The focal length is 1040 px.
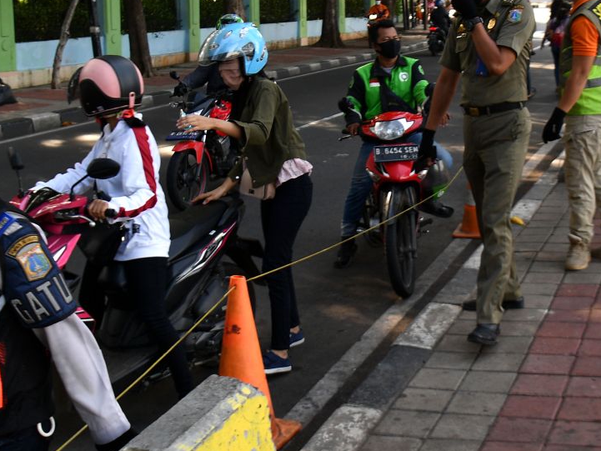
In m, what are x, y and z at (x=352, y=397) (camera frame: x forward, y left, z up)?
(4.88, -0.24, -0.80)

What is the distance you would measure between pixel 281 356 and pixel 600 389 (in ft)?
5.14

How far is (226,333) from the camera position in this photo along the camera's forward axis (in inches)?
172

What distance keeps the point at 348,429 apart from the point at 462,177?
20.7ft

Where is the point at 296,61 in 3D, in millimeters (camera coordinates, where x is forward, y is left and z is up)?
(25691, 104, 4064)

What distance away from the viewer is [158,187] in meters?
4.44

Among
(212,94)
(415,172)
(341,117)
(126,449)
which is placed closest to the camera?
(126,449)

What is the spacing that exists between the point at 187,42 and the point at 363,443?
72.5ft

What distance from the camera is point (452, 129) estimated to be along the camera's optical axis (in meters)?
13.7

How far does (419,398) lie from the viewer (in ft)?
15.6

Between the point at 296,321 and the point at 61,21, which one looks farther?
the point at 61,21

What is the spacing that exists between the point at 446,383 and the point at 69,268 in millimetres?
3334

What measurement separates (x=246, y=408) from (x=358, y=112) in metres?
4.40

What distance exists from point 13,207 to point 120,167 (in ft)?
5.07

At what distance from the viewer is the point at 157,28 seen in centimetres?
2443

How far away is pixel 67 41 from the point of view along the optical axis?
20974 mm

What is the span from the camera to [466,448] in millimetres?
4175

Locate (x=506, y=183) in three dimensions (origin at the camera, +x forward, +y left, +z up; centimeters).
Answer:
(528, -104, 21)

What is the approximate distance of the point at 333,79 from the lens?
2163cm

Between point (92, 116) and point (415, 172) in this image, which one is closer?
point (92, 116)

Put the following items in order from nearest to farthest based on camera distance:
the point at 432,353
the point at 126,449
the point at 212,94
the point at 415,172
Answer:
the point at 126,449
the point at 432,353
the point at 415,172
the point at 212,94

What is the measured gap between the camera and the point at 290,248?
527 cm

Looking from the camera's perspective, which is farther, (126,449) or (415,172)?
(415,172)
